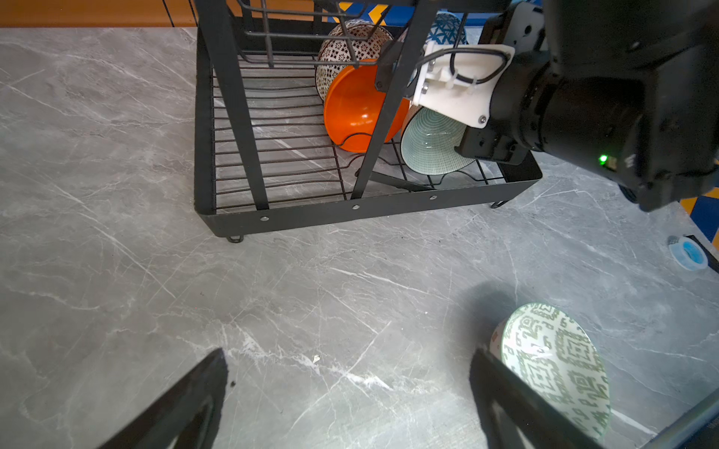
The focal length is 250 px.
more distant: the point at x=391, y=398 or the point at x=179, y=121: The point at x=179, y=121.
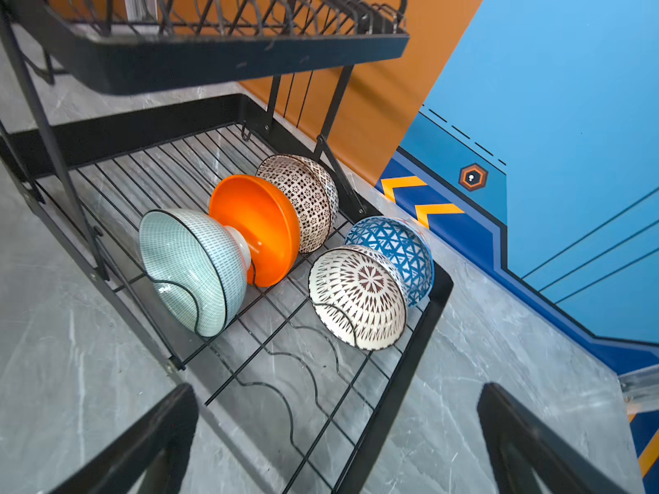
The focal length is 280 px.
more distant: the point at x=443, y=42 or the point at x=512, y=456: The point at x=443, y=42.
